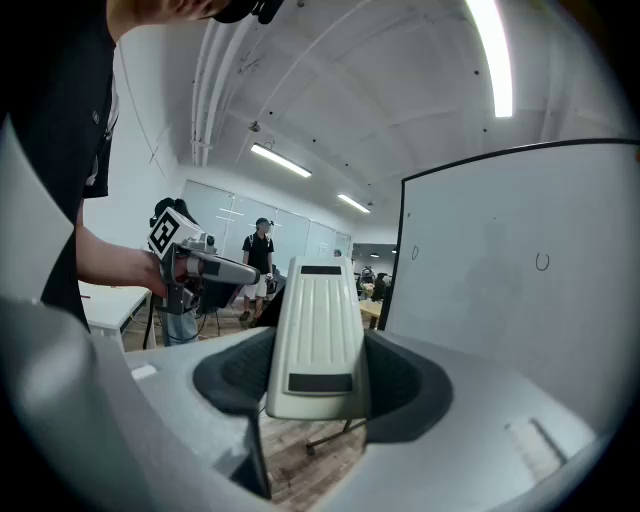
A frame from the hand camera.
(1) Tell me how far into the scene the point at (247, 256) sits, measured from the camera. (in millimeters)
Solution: I'd estimate 2738 mm.
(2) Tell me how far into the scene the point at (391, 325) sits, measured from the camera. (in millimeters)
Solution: I'd estimate 678 mm.
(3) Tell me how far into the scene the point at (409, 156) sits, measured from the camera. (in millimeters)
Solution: I'd estimate 2861 mm.
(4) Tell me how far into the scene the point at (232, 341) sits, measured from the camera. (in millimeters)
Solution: I'd estimate 65 mm.
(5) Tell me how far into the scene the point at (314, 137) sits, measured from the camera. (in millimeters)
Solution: I'd estimate 2996 mm.
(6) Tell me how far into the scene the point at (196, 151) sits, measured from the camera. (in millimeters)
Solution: I'd estimate 2244 mm.
